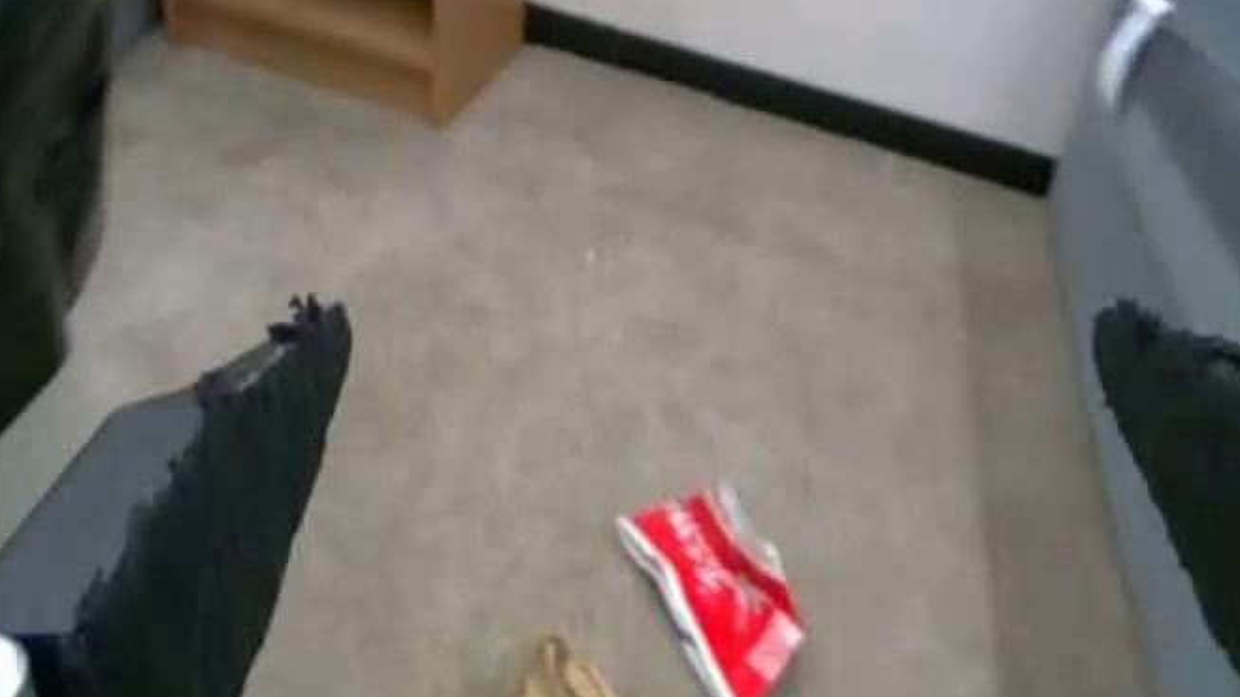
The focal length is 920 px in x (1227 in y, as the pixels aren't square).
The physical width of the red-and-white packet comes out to 85mm.
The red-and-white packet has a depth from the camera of 688mm.
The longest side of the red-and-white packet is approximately 147mm.
